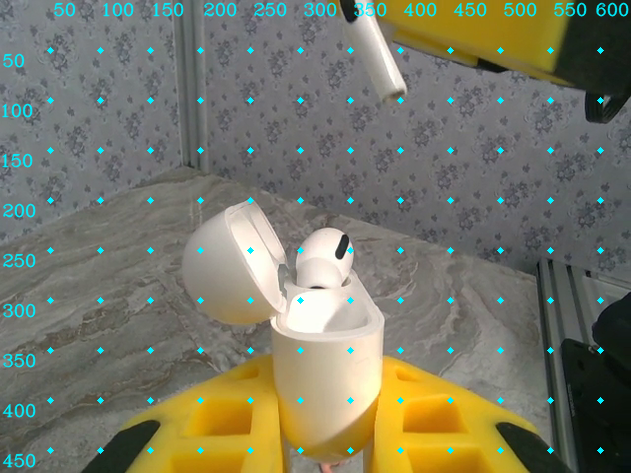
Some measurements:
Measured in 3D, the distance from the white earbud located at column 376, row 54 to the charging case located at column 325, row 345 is 2.3 inches.
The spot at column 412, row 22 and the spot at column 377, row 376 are 2.8 inches apart.
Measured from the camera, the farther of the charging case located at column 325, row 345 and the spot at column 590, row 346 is the spot at column 590, row 346.
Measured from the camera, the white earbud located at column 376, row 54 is 3.1 inches away.
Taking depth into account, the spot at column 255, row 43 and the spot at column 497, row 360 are 25.8 inches apart.
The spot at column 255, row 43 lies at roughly 28.0 inches from the camera.
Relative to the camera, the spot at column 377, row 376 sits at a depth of 2.8 inches.
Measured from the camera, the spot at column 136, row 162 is 29.1 inches away.
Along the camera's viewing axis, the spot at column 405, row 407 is 2.7 inches out.
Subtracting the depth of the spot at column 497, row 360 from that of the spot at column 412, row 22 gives -14.8 inches.
